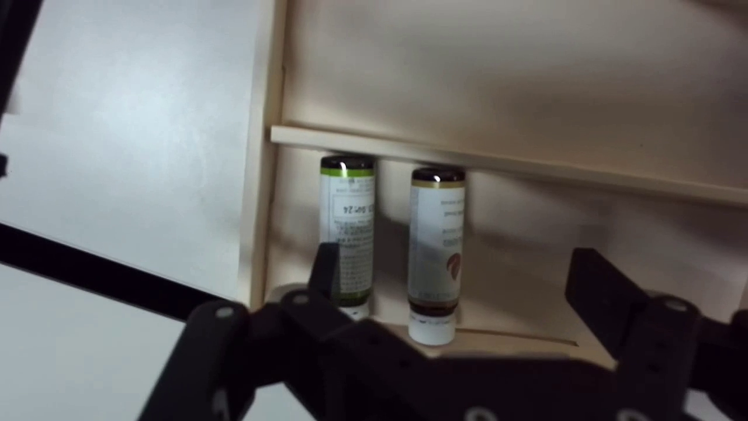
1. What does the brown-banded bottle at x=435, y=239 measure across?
0.9 inches
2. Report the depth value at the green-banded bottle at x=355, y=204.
7.1 inches
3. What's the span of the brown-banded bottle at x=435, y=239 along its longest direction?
3.2 inches
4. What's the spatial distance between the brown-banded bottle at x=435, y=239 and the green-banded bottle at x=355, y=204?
1.5 inches
